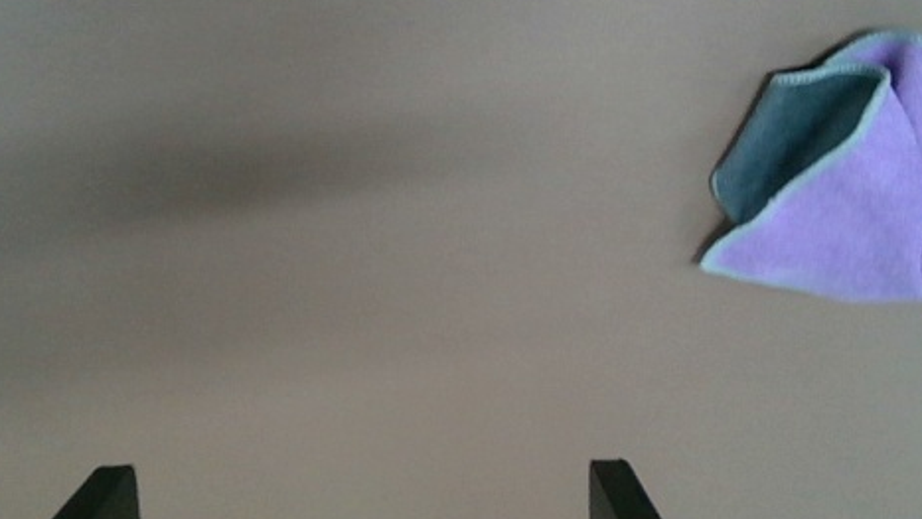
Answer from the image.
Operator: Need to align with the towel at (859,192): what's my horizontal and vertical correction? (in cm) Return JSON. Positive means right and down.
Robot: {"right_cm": 23.4, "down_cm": -3.5}
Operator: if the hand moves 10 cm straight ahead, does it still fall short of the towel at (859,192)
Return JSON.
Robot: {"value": true}
